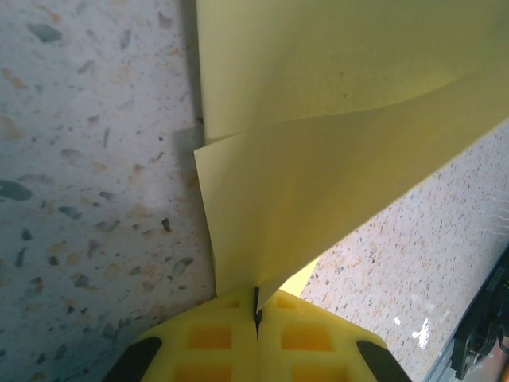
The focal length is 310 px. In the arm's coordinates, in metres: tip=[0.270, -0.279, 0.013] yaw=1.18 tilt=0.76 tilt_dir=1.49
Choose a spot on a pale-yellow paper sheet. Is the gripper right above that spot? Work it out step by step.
Pale-yellow paper sheet: at (338, 101)
Going straight down, the gripper lands at: (250, 299)
Error right in the picture ≈ 0.034 m
Error up in the picture ≈ 0.059 m
Picture right, in the arm's axes = (cos(yaw), sin(yaw)) = (cos(1.18), sin(1.18)) = (0.381, 0.925)
Picture up, in the arm's axes = (-sin(yaw), cos(yaw)) = (-0.925, 0.381)
Move = error right * picture right + error up * picture up = 0.034 * (0.381, 0.925) + 0.059 * (-0.925, 0.381) = (-0.042, 0.054) m
New position = tip + move = (0.270, -0.279) + (-0.042, 0.054) = (0.228, -0.225) m
Length of the move = sqrt((-0.042)^2 + 0.054^2) = 0.068 m
Lined up (within 0.02 m)? 0.068 >= 0.02, so no
